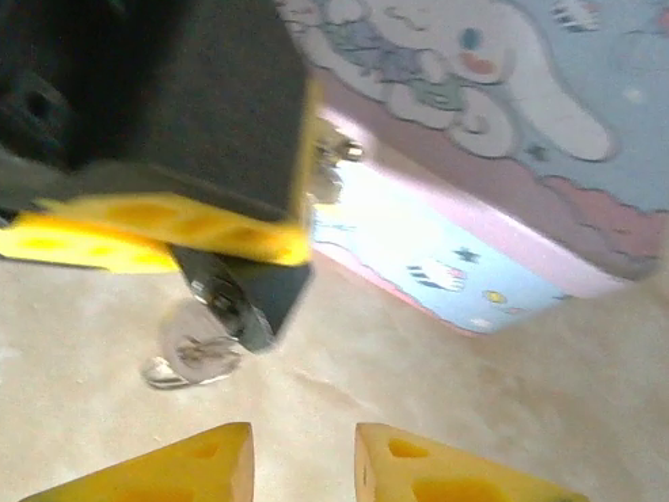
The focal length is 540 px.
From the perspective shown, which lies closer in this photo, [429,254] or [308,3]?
[308,3]

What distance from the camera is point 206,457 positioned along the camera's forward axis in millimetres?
76

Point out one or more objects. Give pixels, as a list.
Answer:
- padlock (196,341)

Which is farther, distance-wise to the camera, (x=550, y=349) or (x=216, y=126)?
(x=550, y=349)

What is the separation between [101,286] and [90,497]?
0.375ft

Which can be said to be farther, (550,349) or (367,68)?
(550,349)

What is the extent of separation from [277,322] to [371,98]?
59 mm

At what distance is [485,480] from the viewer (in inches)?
2.83

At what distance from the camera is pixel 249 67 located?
85 mm

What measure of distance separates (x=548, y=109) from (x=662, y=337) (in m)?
0.128

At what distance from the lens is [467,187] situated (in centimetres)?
12.8

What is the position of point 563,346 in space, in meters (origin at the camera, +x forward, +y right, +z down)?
(0.205, 0.086, 0.036)

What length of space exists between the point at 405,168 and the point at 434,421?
0.094 metres

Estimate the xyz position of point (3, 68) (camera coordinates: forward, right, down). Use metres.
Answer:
(0.058, -0.038, -0.021)

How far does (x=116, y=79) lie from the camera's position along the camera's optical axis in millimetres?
68

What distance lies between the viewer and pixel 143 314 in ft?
0.553

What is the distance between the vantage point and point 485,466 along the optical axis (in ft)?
0.247

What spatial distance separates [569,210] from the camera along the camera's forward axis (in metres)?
0.132
